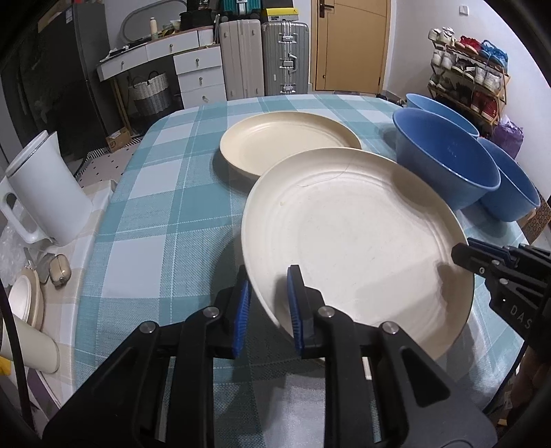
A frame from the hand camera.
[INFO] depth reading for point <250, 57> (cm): 146.3
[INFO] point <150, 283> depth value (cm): 20.4
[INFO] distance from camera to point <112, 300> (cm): 18.5
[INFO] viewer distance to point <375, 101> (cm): 59.7
